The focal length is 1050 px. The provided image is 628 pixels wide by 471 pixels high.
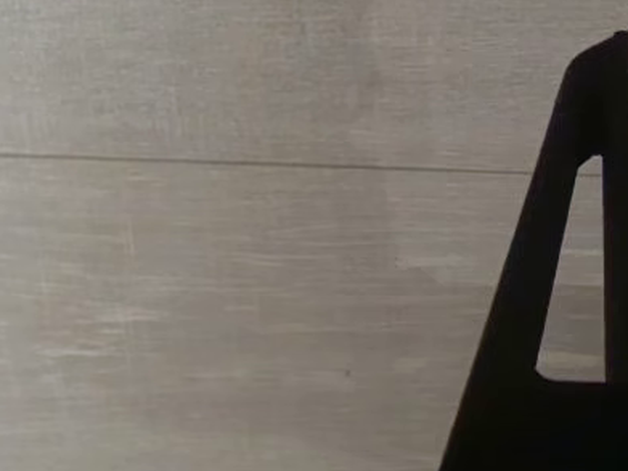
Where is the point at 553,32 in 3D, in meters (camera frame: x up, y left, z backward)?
(0.085, -0.101, -0.429)

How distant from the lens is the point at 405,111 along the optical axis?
463 millimetres

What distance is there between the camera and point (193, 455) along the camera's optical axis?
590 millimetres

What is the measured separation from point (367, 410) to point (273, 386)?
0.158ft

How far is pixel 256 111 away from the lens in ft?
1.575

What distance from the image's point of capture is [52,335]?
1.870 ft

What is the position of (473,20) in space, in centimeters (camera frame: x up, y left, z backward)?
(9.1, -6.7, -43.5)

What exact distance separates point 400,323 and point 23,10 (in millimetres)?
221

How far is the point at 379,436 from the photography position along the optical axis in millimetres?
558

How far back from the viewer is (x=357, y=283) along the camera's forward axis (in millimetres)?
514

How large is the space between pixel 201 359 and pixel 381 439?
0.326 ft

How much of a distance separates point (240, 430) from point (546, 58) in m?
0.259

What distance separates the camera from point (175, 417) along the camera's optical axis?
580mm

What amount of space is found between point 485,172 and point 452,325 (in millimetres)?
85

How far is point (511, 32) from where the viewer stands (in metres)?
0.434

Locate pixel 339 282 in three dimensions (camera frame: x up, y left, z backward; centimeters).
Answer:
(-2.1, -1.5, -51.6)

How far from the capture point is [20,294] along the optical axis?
22.11 inches
